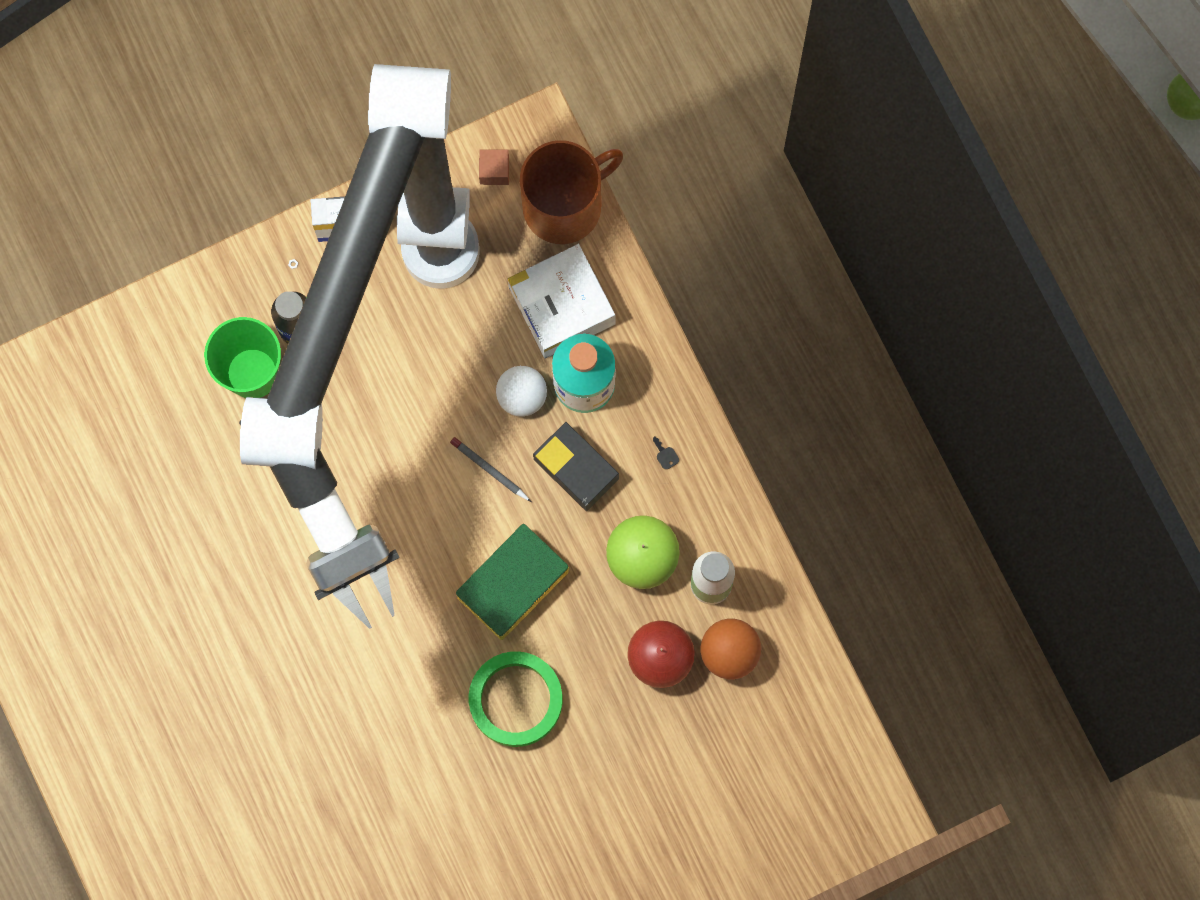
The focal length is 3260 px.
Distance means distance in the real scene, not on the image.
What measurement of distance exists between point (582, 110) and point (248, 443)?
1.568 meters

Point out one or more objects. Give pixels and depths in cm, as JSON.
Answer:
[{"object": "block", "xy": [493, 167], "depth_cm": 367.5}, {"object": "bottle", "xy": [584, 373], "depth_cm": 353.8}]

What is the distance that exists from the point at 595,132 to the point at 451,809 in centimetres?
134.3

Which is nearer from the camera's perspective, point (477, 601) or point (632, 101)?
point (477, 601)

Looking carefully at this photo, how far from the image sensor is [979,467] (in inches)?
169.15

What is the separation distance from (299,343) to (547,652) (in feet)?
2.005

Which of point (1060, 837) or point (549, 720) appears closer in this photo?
point (549, 720)

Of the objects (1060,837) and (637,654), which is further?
(1060,837)

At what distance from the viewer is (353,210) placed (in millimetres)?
3120

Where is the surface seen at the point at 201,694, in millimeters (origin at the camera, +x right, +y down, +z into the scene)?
(-440, 270, 3601)

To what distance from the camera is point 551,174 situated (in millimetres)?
3703

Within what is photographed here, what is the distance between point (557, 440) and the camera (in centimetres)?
361.1

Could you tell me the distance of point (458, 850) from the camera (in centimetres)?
356.9

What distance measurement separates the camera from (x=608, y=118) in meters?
4.614

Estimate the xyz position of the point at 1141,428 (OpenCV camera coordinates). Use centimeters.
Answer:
(75.2, -3.0, 453.0)

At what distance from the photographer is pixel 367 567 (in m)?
3.212

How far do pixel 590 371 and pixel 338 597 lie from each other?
46.4 cm

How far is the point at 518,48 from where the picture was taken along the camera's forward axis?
15.200 feet
